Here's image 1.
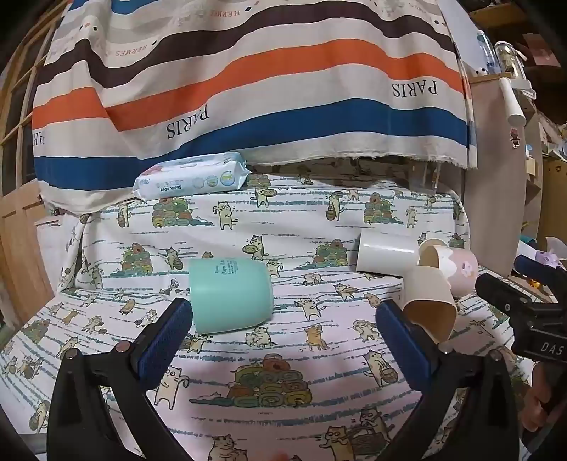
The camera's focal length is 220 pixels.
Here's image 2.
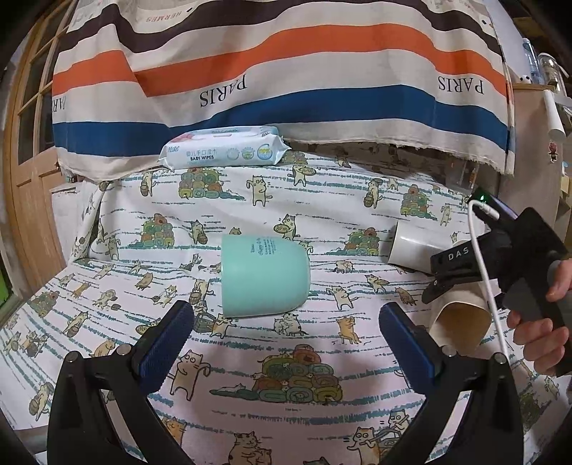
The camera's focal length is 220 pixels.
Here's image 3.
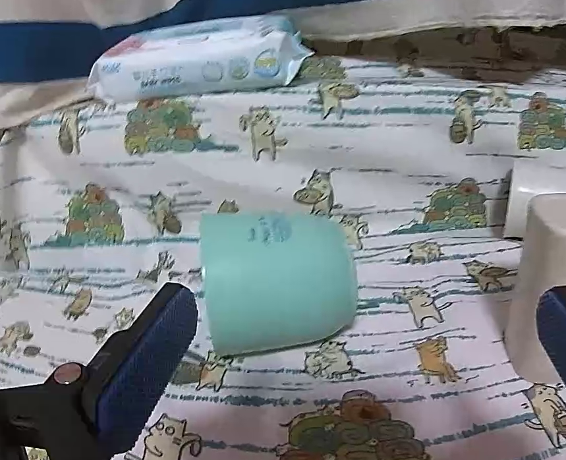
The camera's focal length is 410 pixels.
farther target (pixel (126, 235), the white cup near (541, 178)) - Pixel (126, 235)
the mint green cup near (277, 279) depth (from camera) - 22.5 cm
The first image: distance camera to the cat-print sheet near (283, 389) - 16.6 cm
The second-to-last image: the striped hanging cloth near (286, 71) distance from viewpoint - 31.8 cm
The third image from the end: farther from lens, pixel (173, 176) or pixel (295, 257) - Pixel (295, 257)
